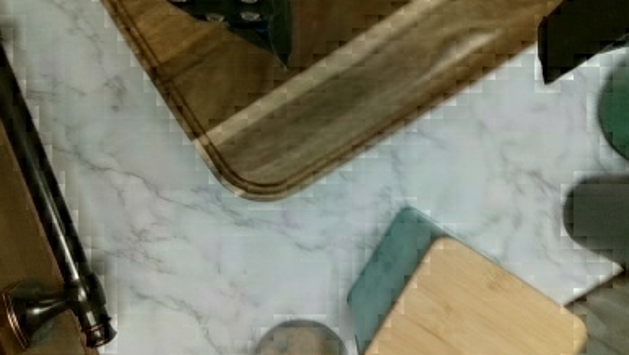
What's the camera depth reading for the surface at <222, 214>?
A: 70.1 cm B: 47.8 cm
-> B
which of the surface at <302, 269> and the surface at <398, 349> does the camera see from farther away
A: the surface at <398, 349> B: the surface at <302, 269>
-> B
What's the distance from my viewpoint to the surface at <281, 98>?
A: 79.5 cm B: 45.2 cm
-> B
